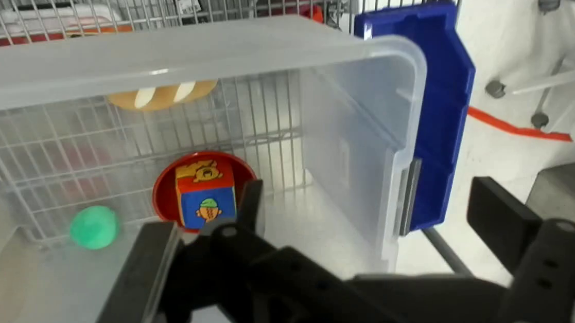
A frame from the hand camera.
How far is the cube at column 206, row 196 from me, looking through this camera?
~532 millimeters

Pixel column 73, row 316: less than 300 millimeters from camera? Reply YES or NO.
NO

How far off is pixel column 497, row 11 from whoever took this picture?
~1353 millimeters

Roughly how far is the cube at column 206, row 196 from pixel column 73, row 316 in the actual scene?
~238 millimeters

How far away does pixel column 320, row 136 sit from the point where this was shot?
~553 millimeters

